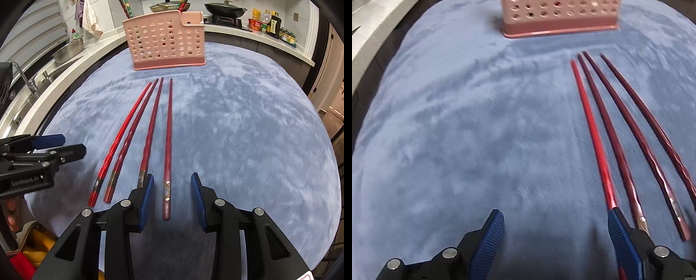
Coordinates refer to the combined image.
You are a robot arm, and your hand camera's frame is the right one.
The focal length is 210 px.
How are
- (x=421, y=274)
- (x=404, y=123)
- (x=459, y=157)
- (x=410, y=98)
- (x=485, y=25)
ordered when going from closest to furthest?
(x=421, y=274)
(x=459, y=157)
(x=404, y=123)
(x=410, y=98)
(x=485, y=25)

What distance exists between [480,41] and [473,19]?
0.320 ft

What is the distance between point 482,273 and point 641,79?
0.251 metres

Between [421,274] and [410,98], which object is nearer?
[421,274]

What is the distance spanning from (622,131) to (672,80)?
0.414ft

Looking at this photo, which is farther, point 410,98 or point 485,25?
point 485,25

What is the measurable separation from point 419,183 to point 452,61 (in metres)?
0.171

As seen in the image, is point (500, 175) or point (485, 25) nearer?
point (500, 175)

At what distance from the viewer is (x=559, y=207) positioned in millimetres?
149

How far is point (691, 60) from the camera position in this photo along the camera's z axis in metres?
0.238

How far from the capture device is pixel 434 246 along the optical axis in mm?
139

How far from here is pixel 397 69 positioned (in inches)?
10.96

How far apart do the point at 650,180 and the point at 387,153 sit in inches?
10.08

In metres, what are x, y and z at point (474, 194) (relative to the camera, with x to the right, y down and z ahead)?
(-0.040, 0.042, 0.158)

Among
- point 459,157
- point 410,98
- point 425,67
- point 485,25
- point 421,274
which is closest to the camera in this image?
point 421,274

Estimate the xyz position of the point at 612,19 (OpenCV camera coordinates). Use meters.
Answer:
(0.132, -0.198, 0.272)

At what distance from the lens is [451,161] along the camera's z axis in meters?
0.173

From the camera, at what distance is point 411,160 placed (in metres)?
0.176

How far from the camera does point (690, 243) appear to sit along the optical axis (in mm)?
117

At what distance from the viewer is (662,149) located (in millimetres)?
167

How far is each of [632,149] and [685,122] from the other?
87 mm

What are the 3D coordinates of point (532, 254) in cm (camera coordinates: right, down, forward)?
(0.4, 8.1, 13.2)

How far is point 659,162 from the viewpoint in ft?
0.524
